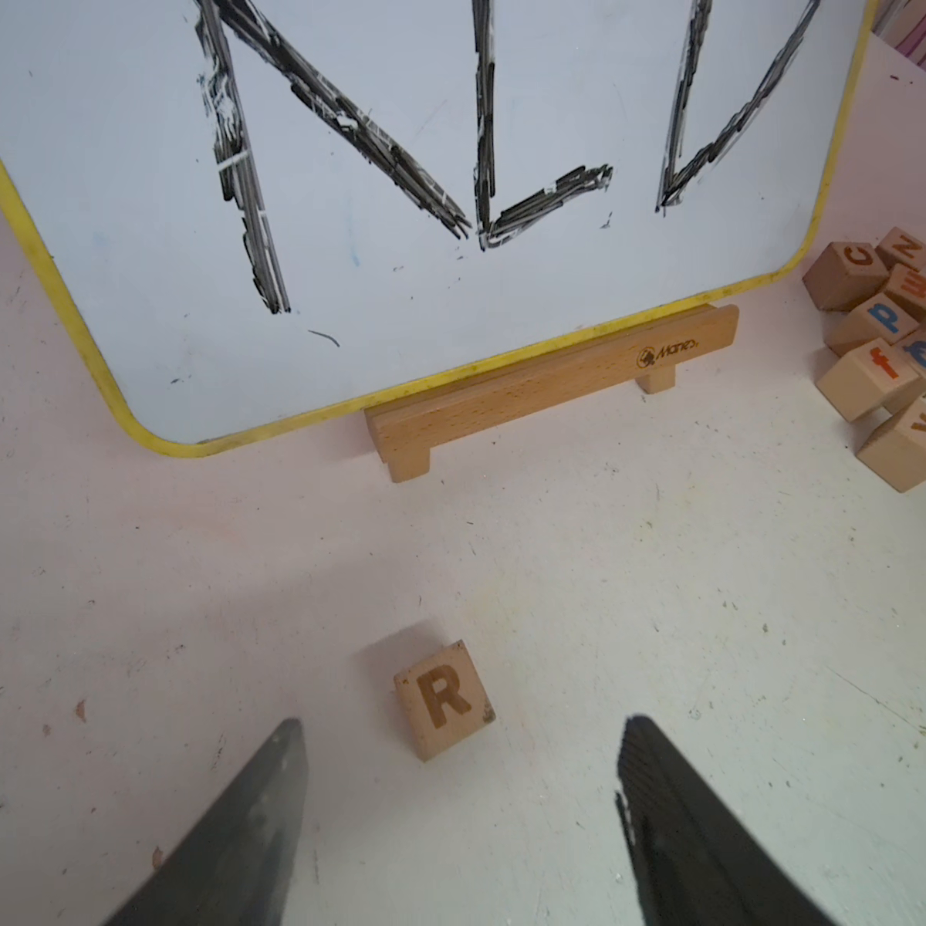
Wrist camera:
- In this wrist-camera shot, is the wooden block at column 443, row 696 to the right or the left of the wooden stand at column 643, row 352?
= left
- The wooden block at column 443, row 696 won't move. To reach it, does the wooden stand at column 643, row 352 go up or down in the image?
= down
- At a 1 cm opening, is the wooden block at column 443, row 696 narrow enough for the gripper fingers?
= no
